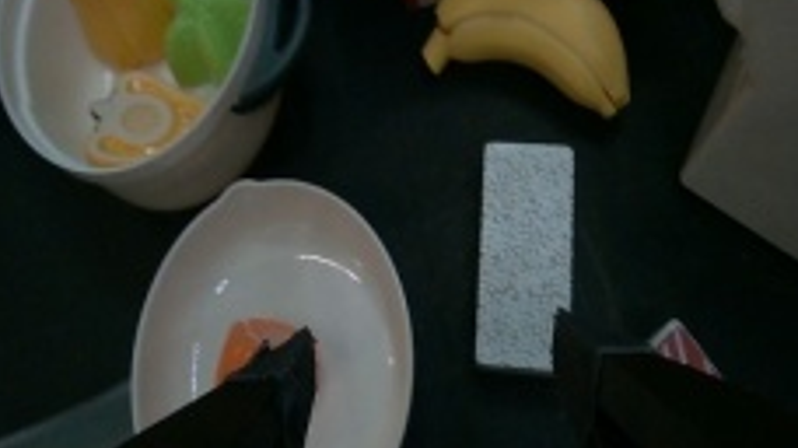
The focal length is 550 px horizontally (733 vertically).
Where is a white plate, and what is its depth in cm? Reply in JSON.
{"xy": [295, 253], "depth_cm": 25.6}
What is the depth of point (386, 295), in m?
0.237
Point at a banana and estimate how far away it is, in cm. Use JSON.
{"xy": [540, 19], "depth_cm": 24.8}
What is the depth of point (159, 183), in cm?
23.4
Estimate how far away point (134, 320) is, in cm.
26.8
